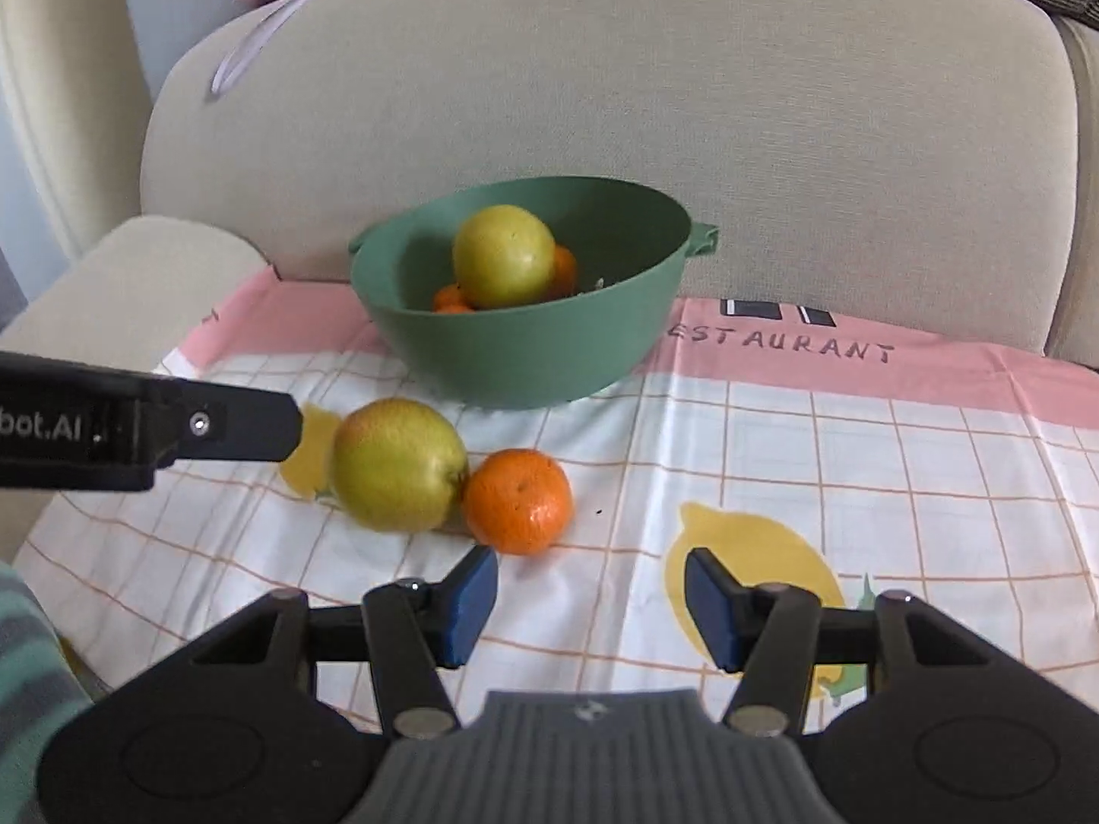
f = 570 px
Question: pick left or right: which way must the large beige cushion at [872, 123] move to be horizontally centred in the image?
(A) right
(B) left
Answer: B

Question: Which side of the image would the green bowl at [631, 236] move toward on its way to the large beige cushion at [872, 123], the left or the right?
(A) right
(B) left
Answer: A

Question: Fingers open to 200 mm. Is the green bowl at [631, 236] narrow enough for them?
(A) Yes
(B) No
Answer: A

